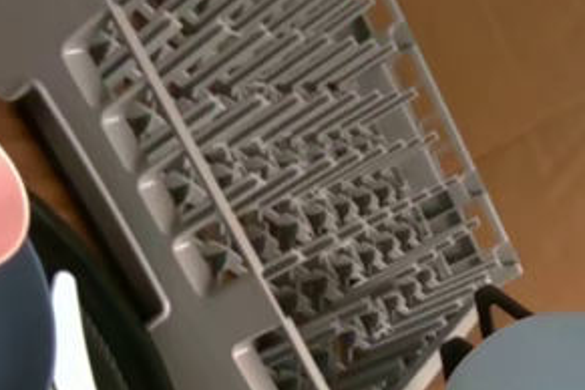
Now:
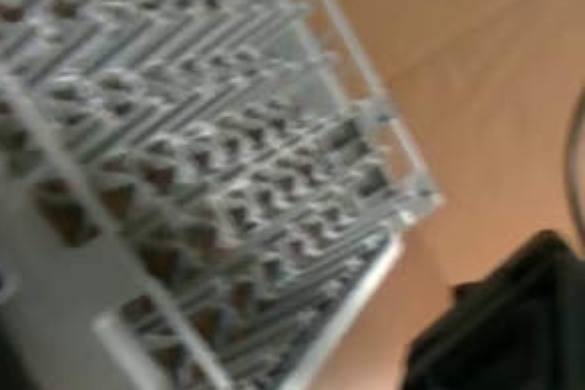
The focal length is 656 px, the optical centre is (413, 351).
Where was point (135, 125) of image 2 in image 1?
[273, 186]
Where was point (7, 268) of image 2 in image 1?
[167, 298]
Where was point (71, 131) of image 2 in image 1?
[226, 187]
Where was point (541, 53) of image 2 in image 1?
out of view
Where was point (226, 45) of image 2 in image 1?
[343, 122]
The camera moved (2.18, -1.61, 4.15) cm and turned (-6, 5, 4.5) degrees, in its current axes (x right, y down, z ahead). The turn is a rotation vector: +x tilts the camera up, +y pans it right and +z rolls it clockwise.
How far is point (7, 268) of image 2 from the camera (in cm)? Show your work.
Match in image 1: (167, 298)
Lens distortion: small
With the camera's turn undone = (167, 298) rotated by (6, -5, -4.5) degrees = (89, 248)
Disparity in x = 89 - 7 = 82 px
Pixels from centre = 89 - 413 = -324 px
Depth = (focal length * move right - pixels from centre * move ahead) / disparity = (656 * 2.18 - (-324) * 4.15) / 82 = (1430.08 - (-1344.6)) / 82 = 2774.68 / 82 = 33.8 cm
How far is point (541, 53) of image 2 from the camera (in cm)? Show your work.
Match in image 1: out of view, so can't triangulate
Depth ≈ 81.9 cm
